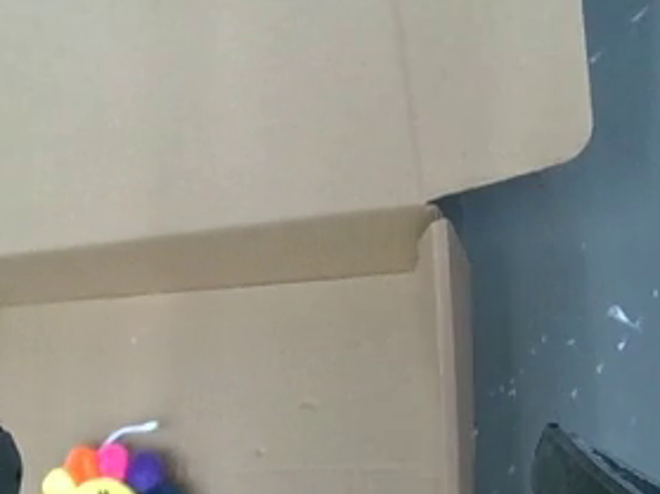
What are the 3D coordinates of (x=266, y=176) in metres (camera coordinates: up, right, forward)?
(0.024, -0.022, 0.325)

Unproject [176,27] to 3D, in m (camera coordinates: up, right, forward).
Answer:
(0.074, -0.052, 0.319)

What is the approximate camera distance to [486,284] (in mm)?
366

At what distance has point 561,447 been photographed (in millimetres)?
138

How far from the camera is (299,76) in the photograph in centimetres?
31.2

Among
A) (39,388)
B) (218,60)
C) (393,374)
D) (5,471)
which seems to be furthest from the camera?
(39,388)

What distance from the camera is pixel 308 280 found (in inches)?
15.22

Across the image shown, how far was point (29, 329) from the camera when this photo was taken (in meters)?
0.424

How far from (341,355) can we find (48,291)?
135 mm

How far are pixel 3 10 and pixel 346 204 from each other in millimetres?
142

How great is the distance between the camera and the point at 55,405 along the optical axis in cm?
40.8

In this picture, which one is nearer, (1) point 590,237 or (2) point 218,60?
(2) point 218,60

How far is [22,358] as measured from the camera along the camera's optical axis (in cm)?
42.0

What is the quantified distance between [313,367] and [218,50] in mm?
133

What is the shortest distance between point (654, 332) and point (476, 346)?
0.065 meters

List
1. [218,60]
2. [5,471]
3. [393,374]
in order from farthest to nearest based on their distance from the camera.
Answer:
[393,374]
[218,60]
[5,471]

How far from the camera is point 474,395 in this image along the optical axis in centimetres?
35.4

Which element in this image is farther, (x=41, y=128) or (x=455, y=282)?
(x=41, y=128)

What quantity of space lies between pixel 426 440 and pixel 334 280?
7.7cm

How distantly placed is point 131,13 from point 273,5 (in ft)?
0.170

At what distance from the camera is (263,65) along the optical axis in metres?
0.314

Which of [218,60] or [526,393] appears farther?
[526,393]

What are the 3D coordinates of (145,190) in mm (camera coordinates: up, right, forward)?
(20, -68, 340)
